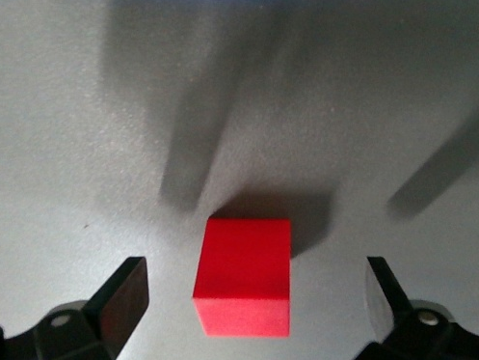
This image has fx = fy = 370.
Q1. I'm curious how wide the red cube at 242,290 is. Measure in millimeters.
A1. 34 mm

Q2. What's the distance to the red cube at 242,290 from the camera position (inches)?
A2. 5.3 in

